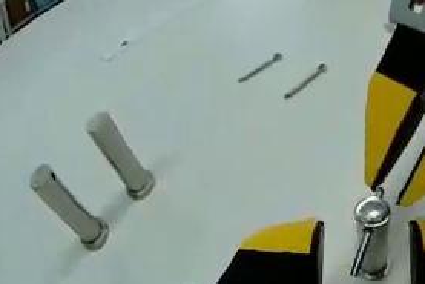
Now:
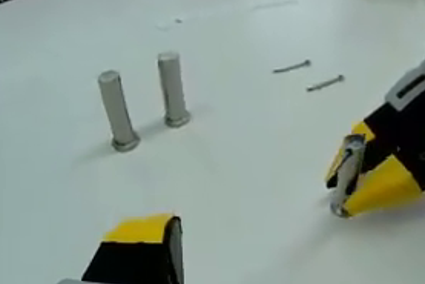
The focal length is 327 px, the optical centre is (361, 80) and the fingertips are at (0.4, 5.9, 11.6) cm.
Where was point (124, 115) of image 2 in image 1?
[77, 210]
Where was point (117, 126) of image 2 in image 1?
[75, 223]
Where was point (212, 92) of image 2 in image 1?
[173, 133]
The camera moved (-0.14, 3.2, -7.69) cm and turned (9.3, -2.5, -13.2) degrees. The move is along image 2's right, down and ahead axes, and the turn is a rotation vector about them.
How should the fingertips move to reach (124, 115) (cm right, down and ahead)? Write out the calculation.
Same point in image 1: (77, 210)
Lens distortion: too large to triangulate
Depth by eye ≈ 20.6 cm
Right of the camera ≈ -18.7 cm
Down from the camera ≈ 2.8 cm
Offset = (right, down, depth) - fingertips = (-18.7, 2.8, 20.6) - (0.4, 5.9, 11.6) = (-19.1, -3.1, 9.0) cm
Would the fingertips close on that exact spot? no
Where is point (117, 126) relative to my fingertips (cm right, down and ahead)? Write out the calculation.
Same point in image 1: (75, 223)
Lens distortion: too large to triangulate
Depth by eye ≈ 20.2 cm
Right of the camera ≈ -19.2 cm
Down from the camera ≈ 3.7 cm
Offset = (right, down, depth) - fingertips = (-19.2, 3.7, 20.2) - (0.4, 5.9, 11.6) = (-19.6, -2.2, 8.6) cm
Would the fingertips close on that exact spot? no
